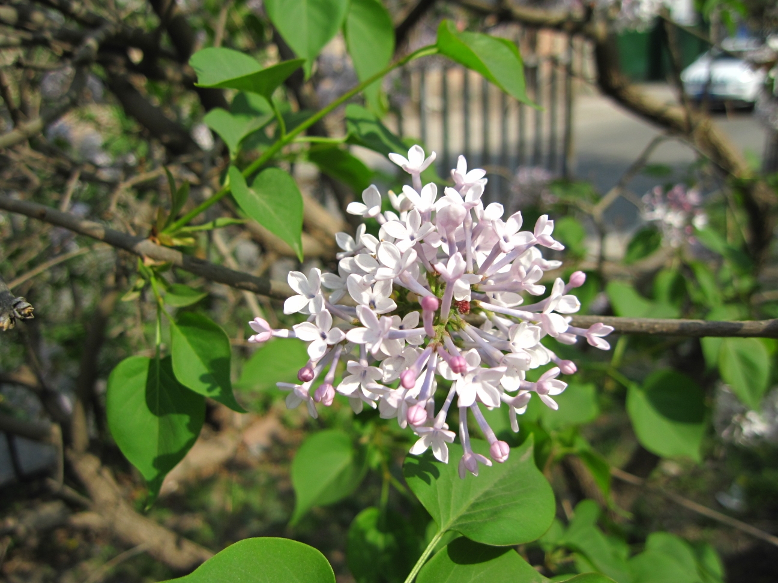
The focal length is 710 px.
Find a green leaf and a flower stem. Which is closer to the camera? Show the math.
Green leaf: at (484, 495), depth ≈ 16.1 cm
Flower stem: at (294, 133), depth ≈ 18.4 cm
Depths: 16.1 < 18.4
Closer to the camera: green leaf
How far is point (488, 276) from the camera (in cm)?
15.5
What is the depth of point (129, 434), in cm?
17.2
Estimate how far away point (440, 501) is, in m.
0.156
